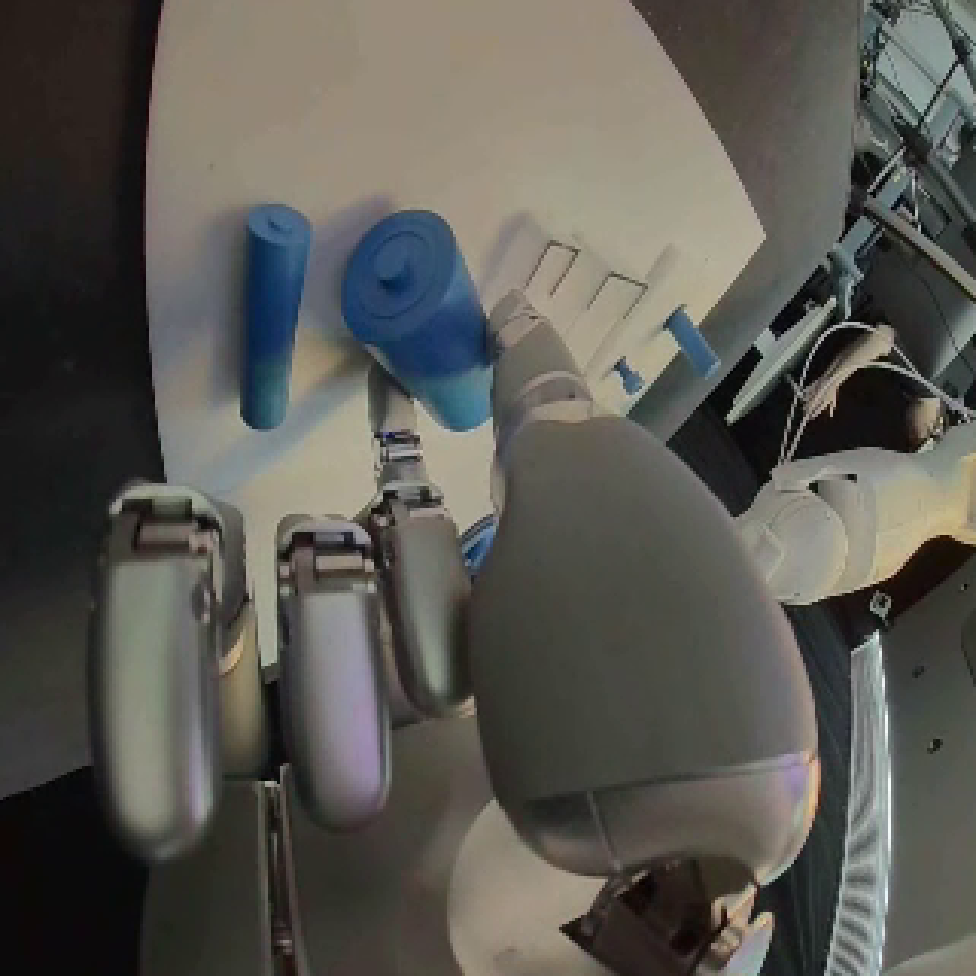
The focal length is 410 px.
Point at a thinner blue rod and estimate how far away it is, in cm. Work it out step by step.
Pixel: (272, 311)
Edges: (268, 427), (281, 206)
Span in the image = sqrt((281 - 268)**2 + (427 - 206)**2) = 221 px
Physical span ~ 4.9 cm
Distance from the camera = focal length * physical span / span in the image = 410 * 4.9 / 221 = 9.1 cm
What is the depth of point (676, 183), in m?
0.16
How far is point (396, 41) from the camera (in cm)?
6.9
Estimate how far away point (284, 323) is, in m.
0.09
